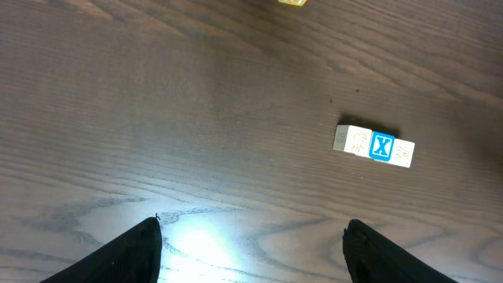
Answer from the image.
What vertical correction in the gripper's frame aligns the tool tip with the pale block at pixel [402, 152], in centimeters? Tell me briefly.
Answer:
It's 7.0 cm down.
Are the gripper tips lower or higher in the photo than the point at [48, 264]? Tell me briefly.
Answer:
In the photo, the gripper tips appear higher than the point at [48, 264].
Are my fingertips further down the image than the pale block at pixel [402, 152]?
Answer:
Yes.
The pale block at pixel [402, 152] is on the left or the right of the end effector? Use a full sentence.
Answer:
Relative to my fingers, the pale block at pixel [402, 152] is on my right.
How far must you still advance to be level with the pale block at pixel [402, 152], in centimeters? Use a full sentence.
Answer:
The pale block at pixel [402, 152] lies ahead of the gripper tips, along the gripper axis, by 19.2 cm.
